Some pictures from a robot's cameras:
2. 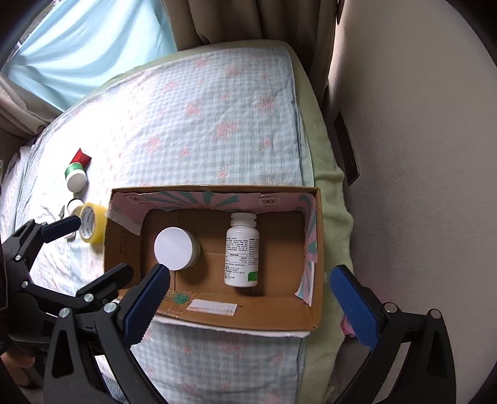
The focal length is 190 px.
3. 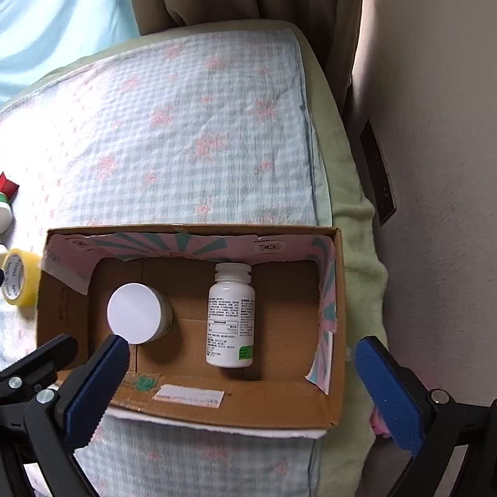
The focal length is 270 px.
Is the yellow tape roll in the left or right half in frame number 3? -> left
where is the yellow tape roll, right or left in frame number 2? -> left
